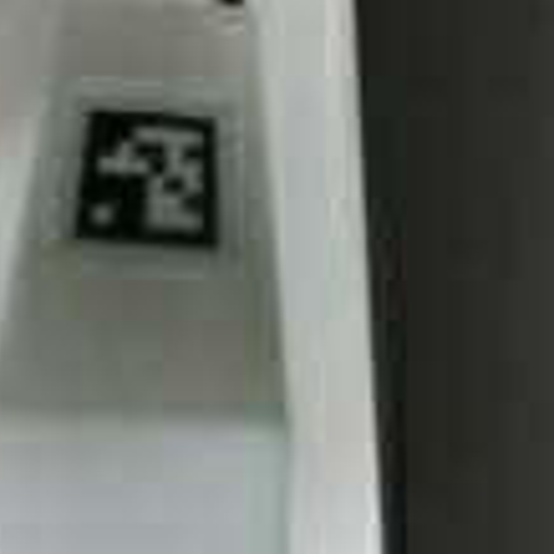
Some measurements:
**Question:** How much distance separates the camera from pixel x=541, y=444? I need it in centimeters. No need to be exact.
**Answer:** about 22 centimeters

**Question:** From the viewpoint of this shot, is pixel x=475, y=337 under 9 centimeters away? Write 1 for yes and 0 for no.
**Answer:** 0

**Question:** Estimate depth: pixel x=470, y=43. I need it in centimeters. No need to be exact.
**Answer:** about 19 centimeters

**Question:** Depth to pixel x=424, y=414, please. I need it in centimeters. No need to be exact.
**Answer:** about 22 centimeters

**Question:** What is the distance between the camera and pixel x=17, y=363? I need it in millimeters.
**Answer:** about 92 millimeters

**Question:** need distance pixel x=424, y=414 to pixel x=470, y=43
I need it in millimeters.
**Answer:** about 56 millimeters

